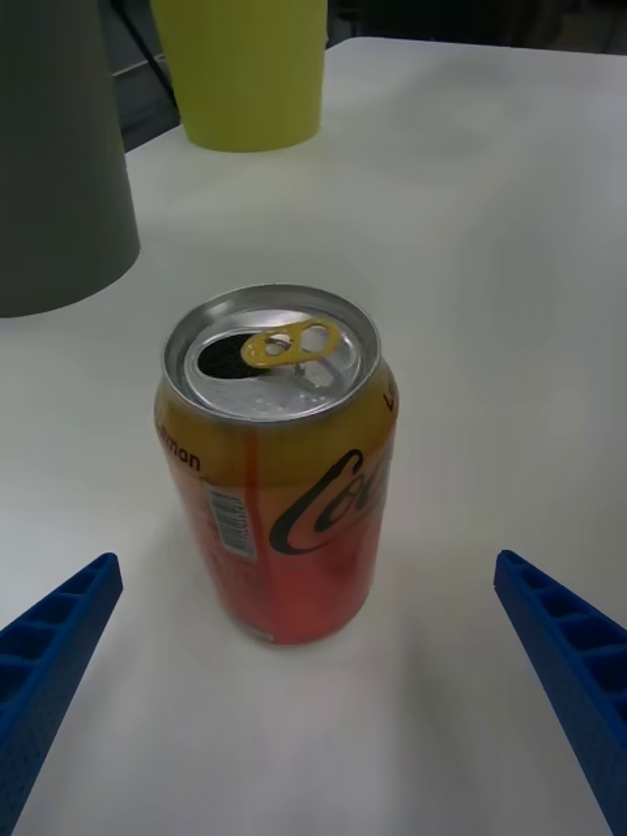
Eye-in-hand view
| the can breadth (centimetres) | 6.1 |
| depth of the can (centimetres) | 11.7 |
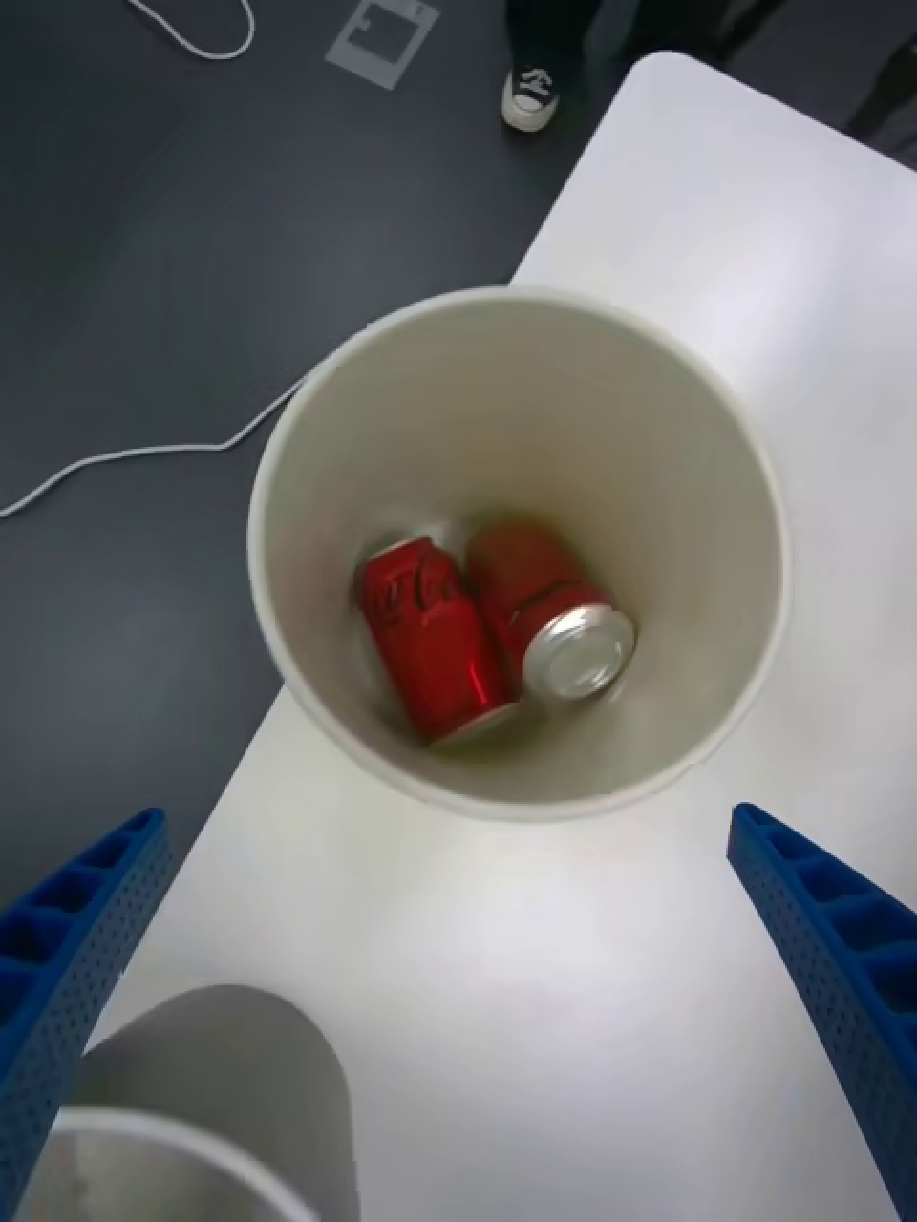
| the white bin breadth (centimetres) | 19.8 |
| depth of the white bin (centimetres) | 36.7 |
